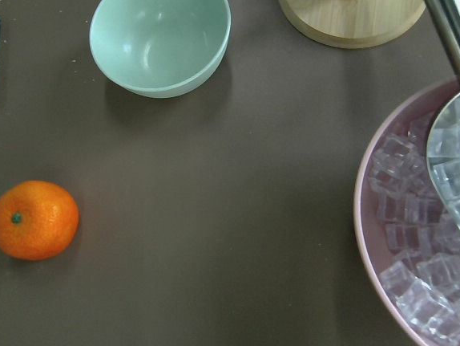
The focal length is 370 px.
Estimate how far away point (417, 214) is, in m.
0.279
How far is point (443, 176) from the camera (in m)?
0.238
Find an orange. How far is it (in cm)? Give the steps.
Location: (35, 215)
Endpoints: (34, 181), (34, 259)
Span in pixels = 259 - 181 = 78 px
True span ~ 6.8 cm
Distance from the camera = focal length * true span / span in pixels = 370 * 6.8 / 78 = 32.3 cm
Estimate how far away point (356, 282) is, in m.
0.310
